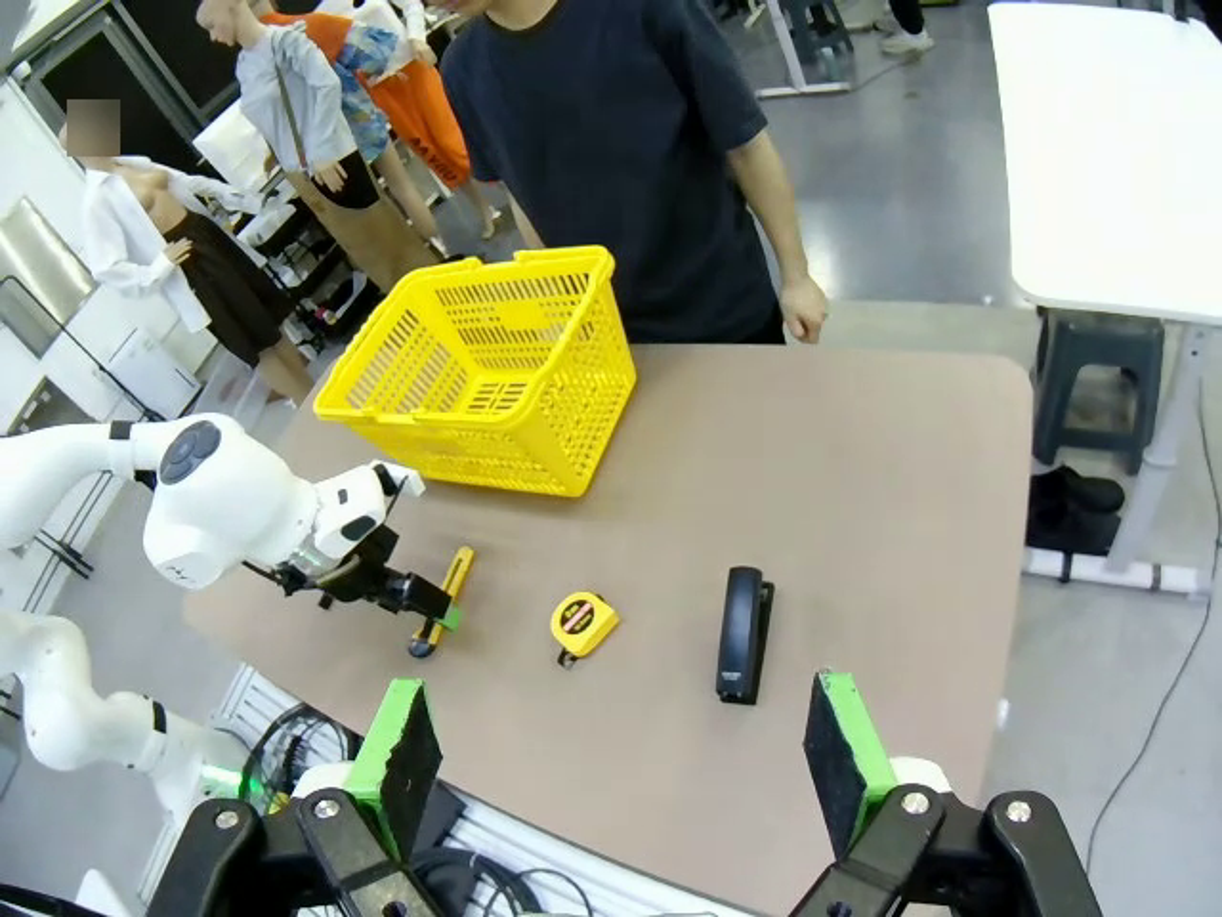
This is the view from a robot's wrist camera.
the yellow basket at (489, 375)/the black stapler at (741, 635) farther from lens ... yellow basket
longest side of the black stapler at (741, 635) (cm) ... 12.0
